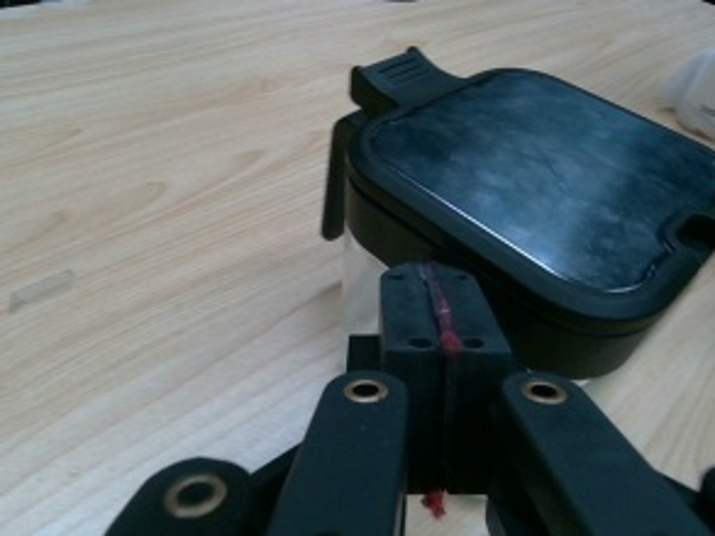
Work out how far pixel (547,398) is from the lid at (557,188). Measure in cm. Approximately 5.1 cm.
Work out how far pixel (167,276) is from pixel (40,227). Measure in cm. Approximately 6.1 cm.
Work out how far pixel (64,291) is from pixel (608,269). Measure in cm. Approximately 18.3 cm.
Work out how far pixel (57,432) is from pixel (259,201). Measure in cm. Approximately 12.1 cm.
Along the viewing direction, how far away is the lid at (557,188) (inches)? Approximately 4.2 in.
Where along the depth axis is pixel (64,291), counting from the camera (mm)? Approximately 194 mm.
